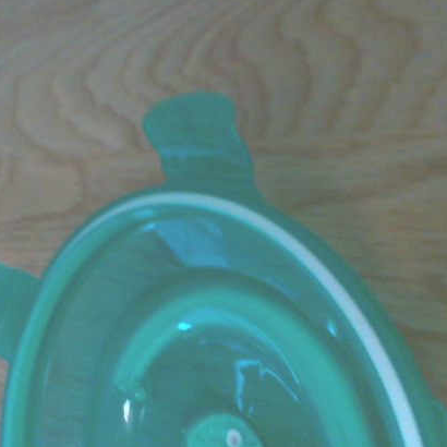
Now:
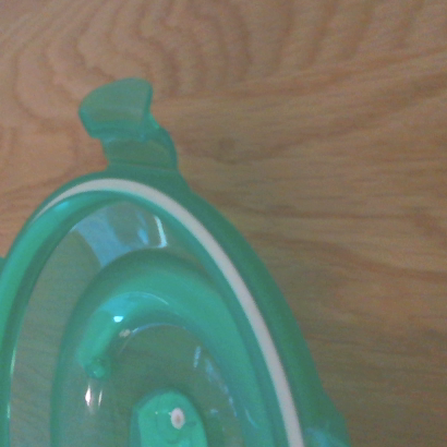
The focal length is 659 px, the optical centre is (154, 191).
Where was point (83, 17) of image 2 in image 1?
[90, 56]
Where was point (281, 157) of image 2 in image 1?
[298, 214]
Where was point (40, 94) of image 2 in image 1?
[42, 125]
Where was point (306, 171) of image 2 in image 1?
[323, 229]
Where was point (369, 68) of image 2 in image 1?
[386, 141]
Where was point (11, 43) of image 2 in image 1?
[9, 71]
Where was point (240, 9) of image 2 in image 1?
[258, 70]
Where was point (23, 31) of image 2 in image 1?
[23, 61]
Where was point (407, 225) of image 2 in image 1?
[421, 288]
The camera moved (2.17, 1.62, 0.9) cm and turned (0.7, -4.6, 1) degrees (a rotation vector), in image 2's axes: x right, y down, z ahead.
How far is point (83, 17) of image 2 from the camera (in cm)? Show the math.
In image 1: (90, 56)
Lens distortion: small
With the camera's turn undone = (90, 56) rotated by (-0.7, 4.6, -1) degrees = (141, 66)
Disparity in x = 141 - 83 = 58 px
Pixels from centre = 141 - 154 = -13 px
Depth = (focal length * move right - pixels from centre * move ahead) / disparity = (659 * 2.17 - (-13) * 0.9) / 58 = (1430.03 - (-11.7)) / 58 = 1441.73 / 58 = 24.9 cm
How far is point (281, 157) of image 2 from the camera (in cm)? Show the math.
In image 1: (298, 214)
Lens distortion: small
With the camera's turn undone = (298, 214) rotated by (-0.7, 4.6, -1) degrees = (355, 220)
Disparity in x = 355 - 281 = 74 px
Pixels from centre = 355 - 154 = 201 px
Depth = (focal length * move right - pixels from centre * move ahead) / disparity = (659 * 2.17 - 201 * 0.9) / 74 = (1430.03 - 180.9) / 74 = 1249.13 / 74 = 16.9 cm
